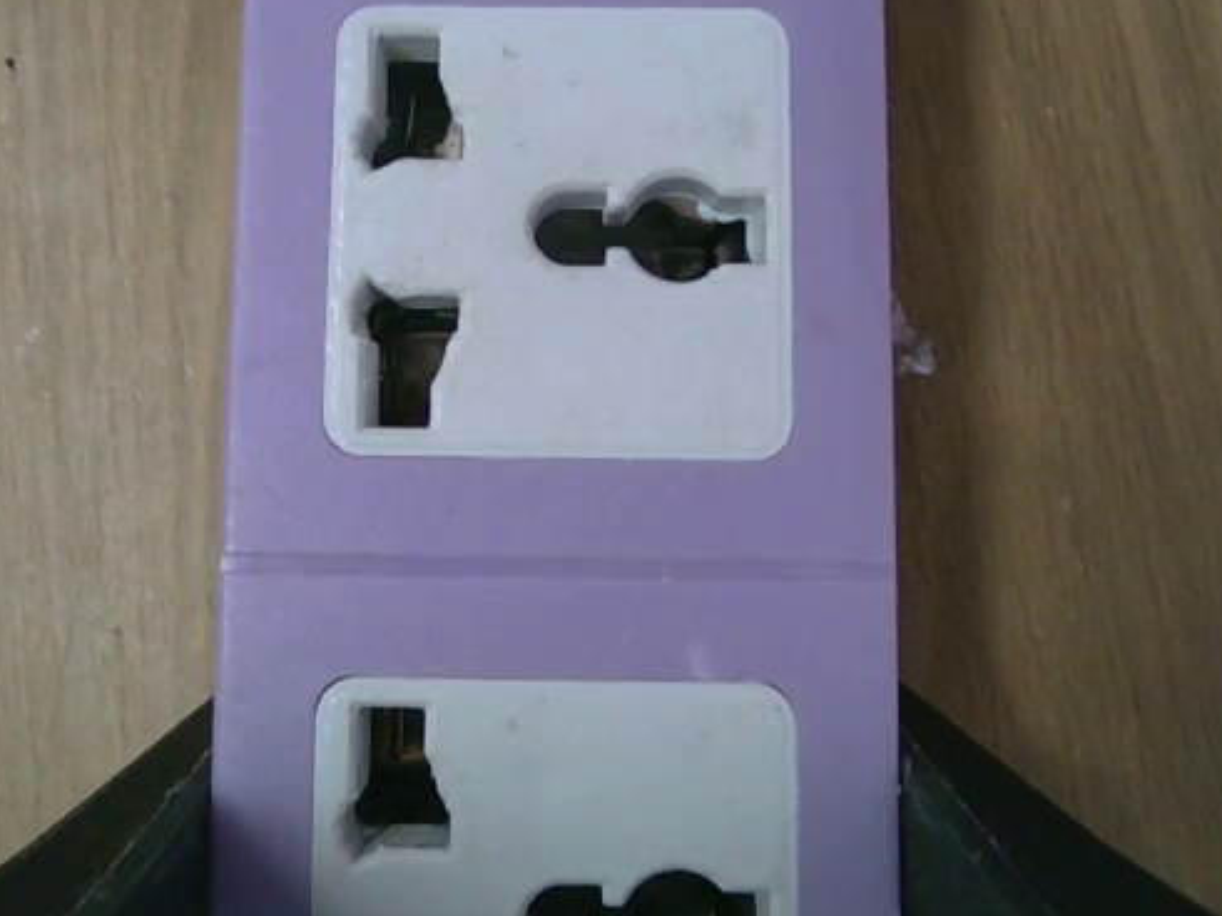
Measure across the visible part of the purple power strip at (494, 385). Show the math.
Actual span ≈ 4.7 cm
Opposite edges: (230, 385), (889, 385)
Apparent span = 889 − 230 = 659 px
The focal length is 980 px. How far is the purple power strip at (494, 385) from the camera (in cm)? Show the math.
Depth = focal length × actual span ÷ apparent span = 980 × 4.7 ÷ 659 = 7.0 cm
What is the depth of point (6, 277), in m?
0.106
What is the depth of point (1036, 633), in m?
0.099
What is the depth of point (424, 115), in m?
0.077
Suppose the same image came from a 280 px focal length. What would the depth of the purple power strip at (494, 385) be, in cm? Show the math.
Depth = focal length × actual span ÷ apparent span = 280 × 4.7 ÷ 659 = 2.0 cm
